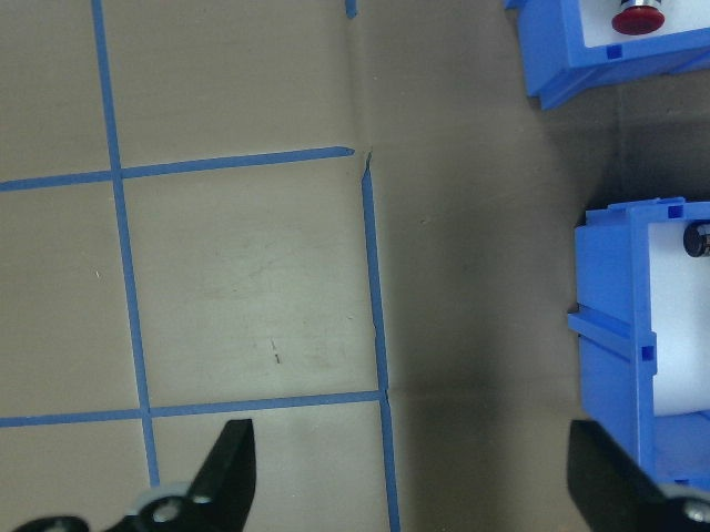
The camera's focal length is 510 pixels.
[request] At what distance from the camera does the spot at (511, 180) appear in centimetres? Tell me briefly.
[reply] Roughly 47.2 cm from the viewpoint.
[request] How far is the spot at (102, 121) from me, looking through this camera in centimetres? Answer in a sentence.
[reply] I'd estimate 48.7 cm.
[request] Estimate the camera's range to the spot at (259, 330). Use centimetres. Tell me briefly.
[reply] About 49.6 cm.
